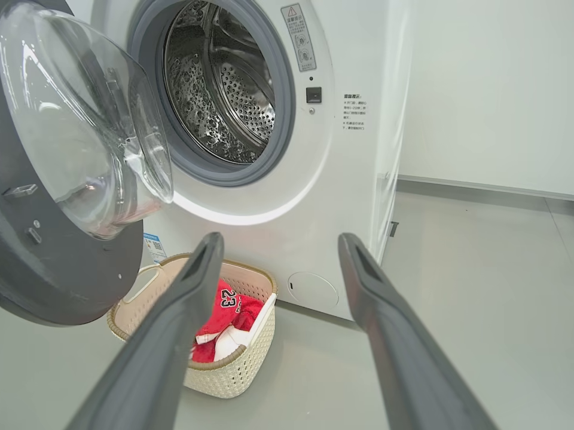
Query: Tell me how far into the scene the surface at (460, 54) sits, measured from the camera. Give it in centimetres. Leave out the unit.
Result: 82.8
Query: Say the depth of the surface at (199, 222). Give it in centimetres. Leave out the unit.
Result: 63.3
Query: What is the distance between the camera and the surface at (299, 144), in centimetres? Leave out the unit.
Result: 47.2
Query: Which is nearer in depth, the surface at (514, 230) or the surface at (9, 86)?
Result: surface at (9, 86)
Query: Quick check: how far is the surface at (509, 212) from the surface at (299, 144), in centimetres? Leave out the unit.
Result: 87.5
